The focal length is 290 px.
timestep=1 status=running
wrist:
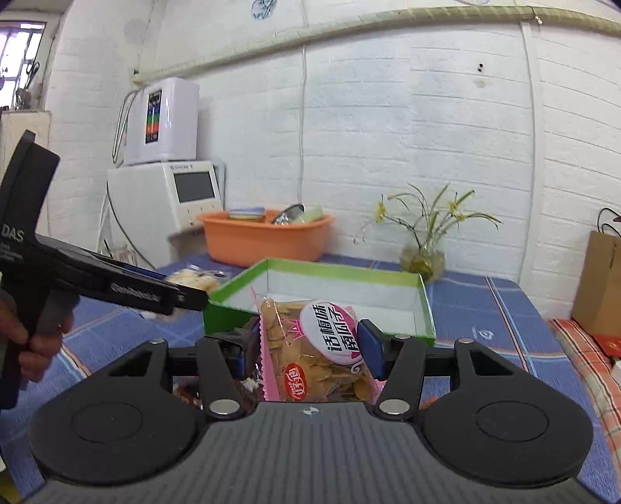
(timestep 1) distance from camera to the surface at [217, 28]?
83.8 centimetres
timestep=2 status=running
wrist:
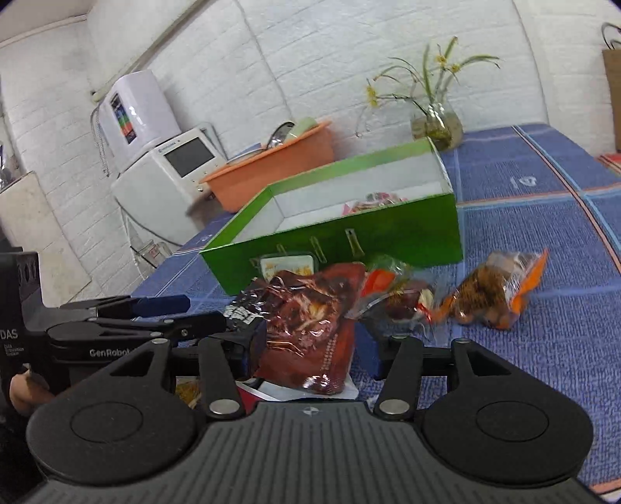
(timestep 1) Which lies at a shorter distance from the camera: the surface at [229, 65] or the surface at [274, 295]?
The surface at [274, 295]
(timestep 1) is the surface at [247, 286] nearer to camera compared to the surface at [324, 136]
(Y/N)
Y
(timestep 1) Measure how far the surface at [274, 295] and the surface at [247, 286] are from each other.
8.3 centimetres
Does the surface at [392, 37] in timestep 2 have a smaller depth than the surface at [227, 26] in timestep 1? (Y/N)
Y
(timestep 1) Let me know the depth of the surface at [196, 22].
86.8 centimetres
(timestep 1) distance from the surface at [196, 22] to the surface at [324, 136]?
83.7 centimetres
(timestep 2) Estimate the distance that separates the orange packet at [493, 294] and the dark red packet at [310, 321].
12.6 centimetres
